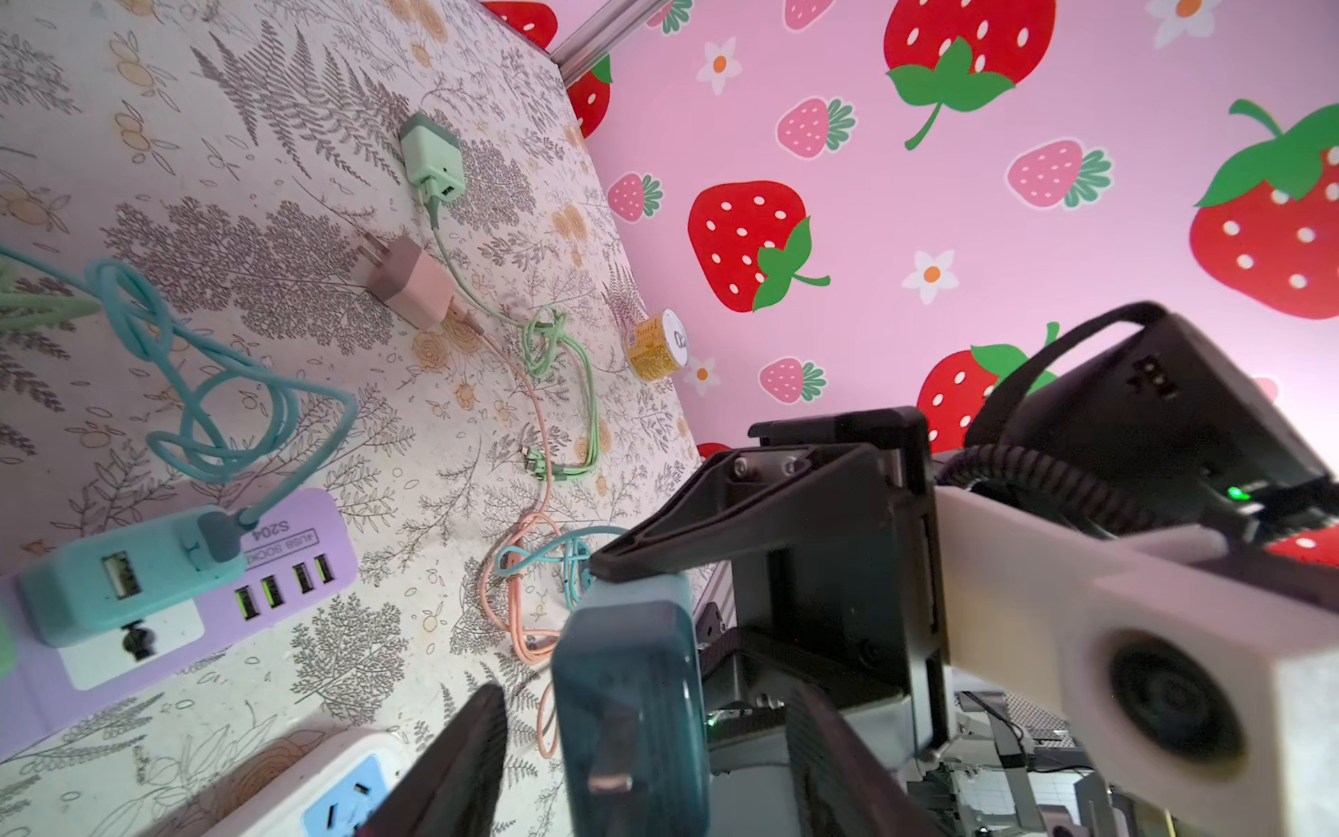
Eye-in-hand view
What depth does the camera see the purple power strip at pixel 300,533 at?
A. 0.218 metres B. 0.129 metres
A. 0.218 metres

Quick one: the white power strip at pixel 272,809 or the plug at pixel 411,283, which is farther out from the camera?
A. the white power strip B. the plug
B. the plug

How broad is the plug at pixel 411,283?
A. 0.079 metres B. 0.045 metres
B. 0.045 metres

